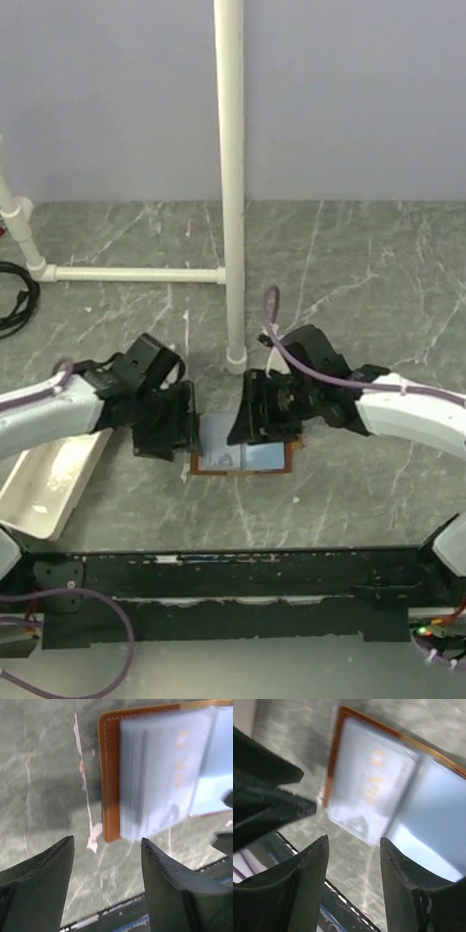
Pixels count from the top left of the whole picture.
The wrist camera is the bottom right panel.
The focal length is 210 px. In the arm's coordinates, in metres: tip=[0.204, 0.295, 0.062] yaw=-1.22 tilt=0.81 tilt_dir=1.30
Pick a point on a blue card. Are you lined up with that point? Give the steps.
Blue card: pixel (457, 825)
Spot straight below the gripper: (379, 825)
Error right in the picture ≈ 0.057 m
Error up in the picture ≈ 0.018 m
Picture right, in the arm's axes = (cos(yaw), sin(yaw)) = (cos(-1.22), sin(-1.22)) = (0.344, -0.939)
Picture up, in the arm's axes = (-sin(yaw), cos(yaw)) = (0.939, 0.344)
Move = error right × picture right + error up × picture up = 0.057 × (0.344, -0.939) + 0.018 × (0.939, 0.344) = (0.037, -0.047) m
Target = tip + move = (0.204, 0.295) + (0.037, -0.047) = (0.241, 0.248) m
Distance to move = √(0.037² + (-0.047)²) = 0.060 m
Lined up (within 0.02 m)? 0.060 ≥ 0.02, so no
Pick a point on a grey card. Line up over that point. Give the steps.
Grey card: pixel (370, 786)
Spot straight below the gripper: (379, 825)
Error right in the picture ≈ -0.011 m
Error up in the picture ≈ 0.031 m
Picture right, in the arm's axes = (cos(yaw), sin(yaw)) = (cos(-1.22), sin(-1.22)) = (0.344, -0.939)
Picture up, in the arm's axes = (-sin(yaw), cos(yaw)) = (0.939, 0.344)
Move = error right × picture right + error up × picture up = -0.011 × (0.344, -0.939) + 0.031 × (0.939, 0.344) = (0.025, 0.021) m
Target = tip + move = (0.204, 0.295) + (0.025, 0.021) = (0.229, 0.316) m
Distance to move = √(0.025² + 0.021²) = 0.033 m
Lined up before the move (within 0.02 m)? 0.033 ≥ 0.02, so no
